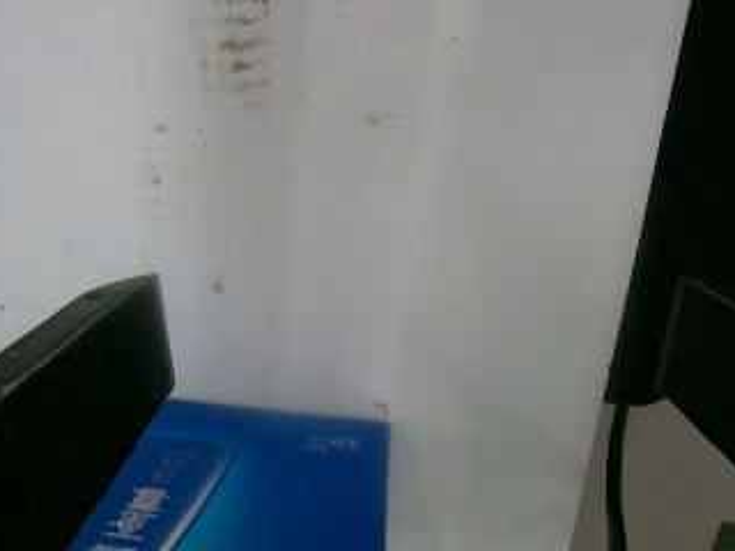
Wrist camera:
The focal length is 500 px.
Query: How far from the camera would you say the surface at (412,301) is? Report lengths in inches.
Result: 12.5 in.
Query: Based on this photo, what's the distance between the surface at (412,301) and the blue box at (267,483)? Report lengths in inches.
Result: 5.4 in.
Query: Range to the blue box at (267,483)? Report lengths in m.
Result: 0.276 m.
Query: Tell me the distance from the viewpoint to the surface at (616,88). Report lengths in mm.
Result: 274 mm.
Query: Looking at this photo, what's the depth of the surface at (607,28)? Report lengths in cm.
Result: 26.6 cm.
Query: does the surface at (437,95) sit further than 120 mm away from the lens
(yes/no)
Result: Yes.
